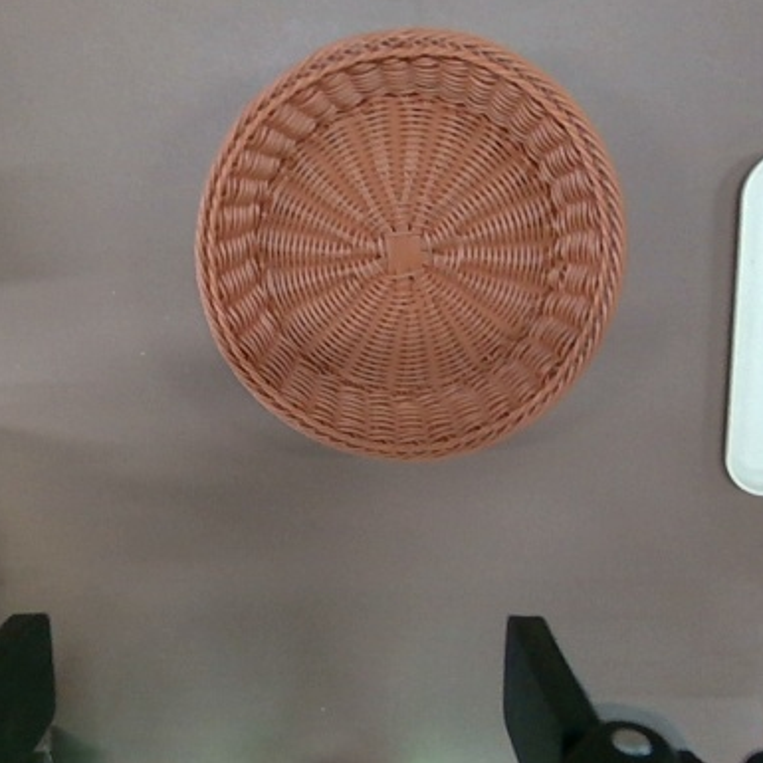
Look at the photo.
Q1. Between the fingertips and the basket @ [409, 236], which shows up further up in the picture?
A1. the basket @ [409, 236]

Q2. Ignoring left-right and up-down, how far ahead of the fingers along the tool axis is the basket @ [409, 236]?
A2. approx. 42.1 cm

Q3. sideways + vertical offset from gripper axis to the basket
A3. right 6.4 cm and up 9.0 cm

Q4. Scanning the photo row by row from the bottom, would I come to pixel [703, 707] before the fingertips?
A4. yes

